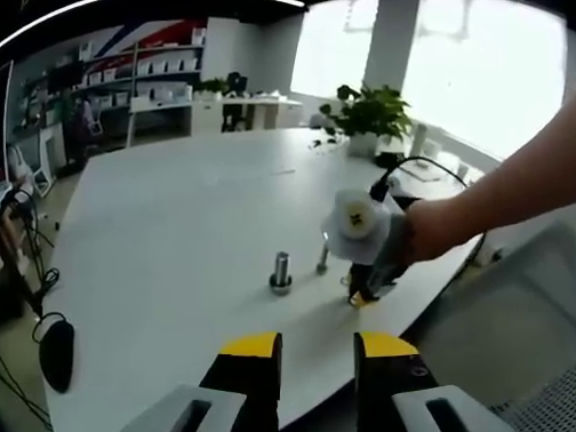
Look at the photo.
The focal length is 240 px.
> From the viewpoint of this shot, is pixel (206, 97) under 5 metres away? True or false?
True.
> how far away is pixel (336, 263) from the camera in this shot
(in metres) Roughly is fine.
Around 0.43 metres.
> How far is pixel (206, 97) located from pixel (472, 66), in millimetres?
Around 3434 millimetres.
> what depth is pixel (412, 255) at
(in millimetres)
Around 237 millimetres.
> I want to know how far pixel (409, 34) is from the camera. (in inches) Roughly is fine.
Around 80 inches.
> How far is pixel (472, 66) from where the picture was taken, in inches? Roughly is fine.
Around 67 inches.
